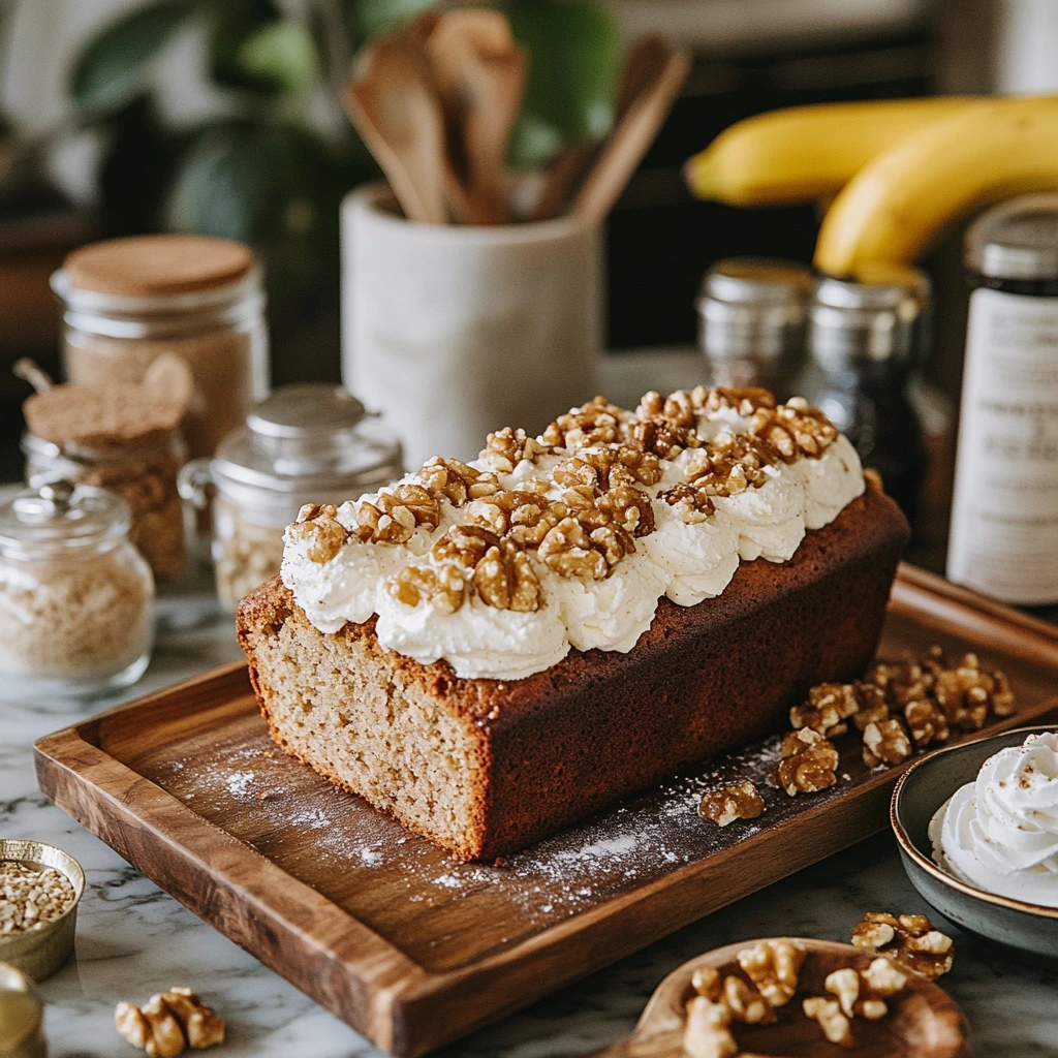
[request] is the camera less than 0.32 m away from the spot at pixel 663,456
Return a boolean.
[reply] False
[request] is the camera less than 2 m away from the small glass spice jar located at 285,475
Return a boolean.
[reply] True
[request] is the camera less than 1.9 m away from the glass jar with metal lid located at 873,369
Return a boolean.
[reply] True
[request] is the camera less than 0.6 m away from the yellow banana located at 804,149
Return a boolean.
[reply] False
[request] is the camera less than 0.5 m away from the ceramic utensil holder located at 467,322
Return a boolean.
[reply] False
